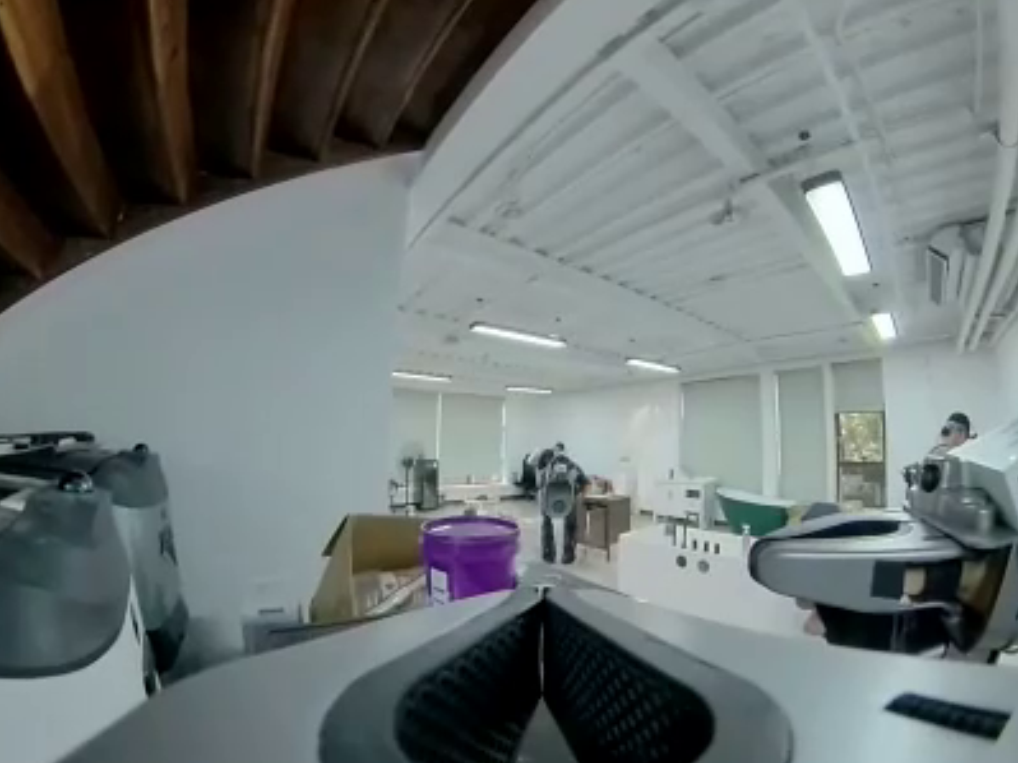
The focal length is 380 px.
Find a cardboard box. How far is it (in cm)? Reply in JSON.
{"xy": [368, 565], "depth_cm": 101.2}
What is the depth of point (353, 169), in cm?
145.1
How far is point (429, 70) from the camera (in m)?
1.218
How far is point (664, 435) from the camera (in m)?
6.038
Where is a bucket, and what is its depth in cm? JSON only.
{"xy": [473, 560], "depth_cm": 54.0}
